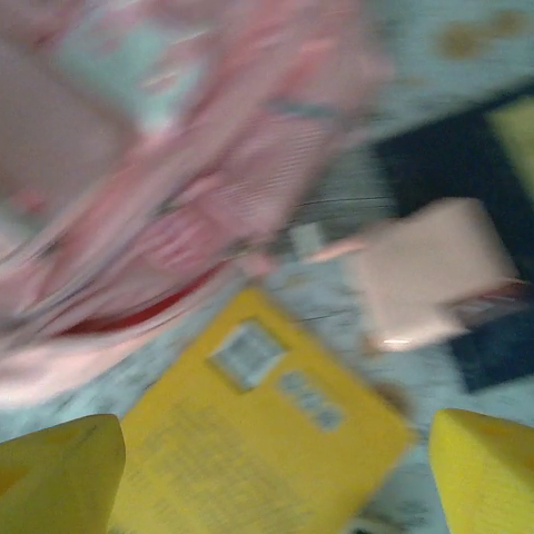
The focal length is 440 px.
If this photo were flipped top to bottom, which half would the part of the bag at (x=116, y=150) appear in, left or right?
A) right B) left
B
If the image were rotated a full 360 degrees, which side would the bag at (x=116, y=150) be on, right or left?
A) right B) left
B
